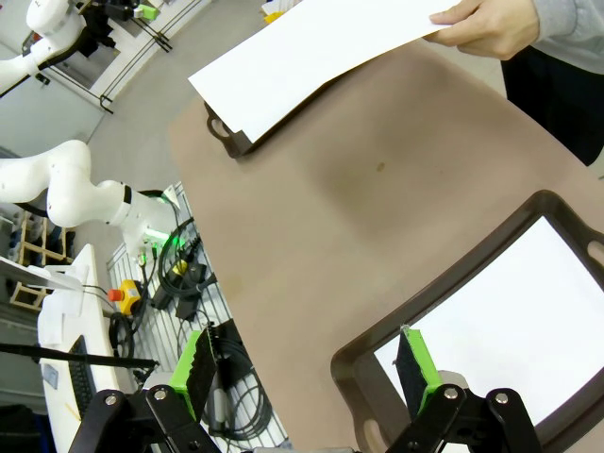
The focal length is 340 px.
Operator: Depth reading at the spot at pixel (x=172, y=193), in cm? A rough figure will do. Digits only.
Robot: 99
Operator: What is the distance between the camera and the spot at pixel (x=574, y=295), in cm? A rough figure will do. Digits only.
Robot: 33
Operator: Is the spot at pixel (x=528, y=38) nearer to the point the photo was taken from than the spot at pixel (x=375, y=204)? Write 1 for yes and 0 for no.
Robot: 1
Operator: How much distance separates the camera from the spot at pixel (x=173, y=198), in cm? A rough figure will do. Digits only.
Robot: 98
